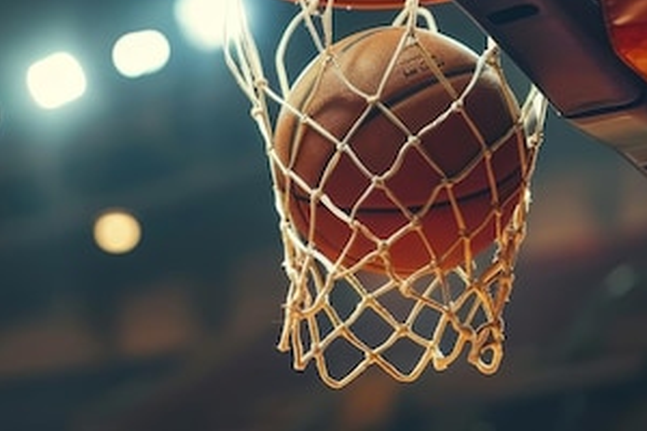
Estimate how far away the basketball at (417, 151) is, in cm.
179.6
